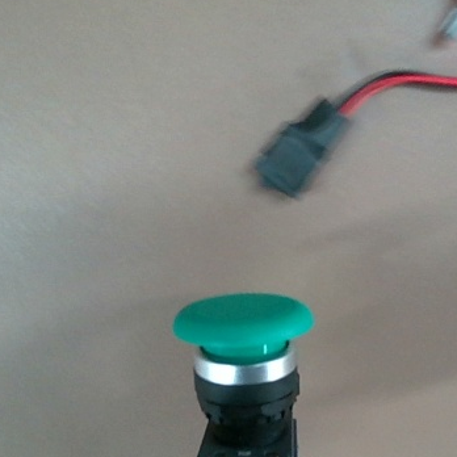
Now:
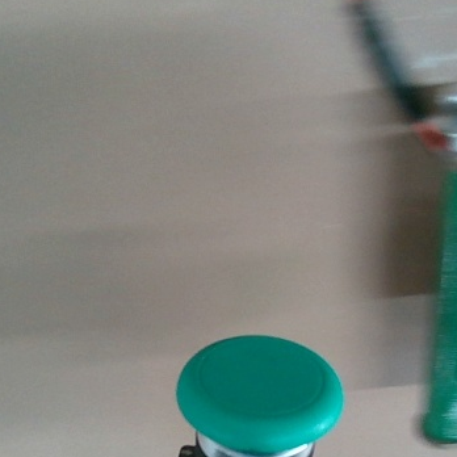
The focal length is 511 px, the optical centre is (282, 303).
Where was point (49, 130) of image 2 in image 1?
out of view
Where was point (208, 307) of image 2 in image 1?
out of view
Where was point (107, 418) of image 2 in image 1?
out of view
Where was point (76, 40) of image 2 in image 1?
out of view
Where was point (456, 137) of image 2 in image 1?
out of view
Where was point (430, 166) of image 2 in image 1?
out of view
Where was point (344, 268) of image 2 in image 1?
out of view
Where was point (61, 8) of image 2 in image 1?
out of view
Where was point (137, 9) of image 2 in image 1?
out of view
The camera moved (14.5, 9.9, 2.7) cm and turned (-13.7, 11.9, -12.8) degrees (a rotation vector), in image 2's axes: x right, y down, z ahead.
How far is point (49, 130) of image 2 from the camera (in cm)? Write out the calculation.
Same point in image 1: out of view, so can't triangulate
Estimated depth ≈ 23.6 cm
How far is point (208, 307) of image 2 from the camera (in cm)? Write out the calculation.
Same point in image 1: out of view, so can't triangulate
Estimated depth ≈ 29.6 cm
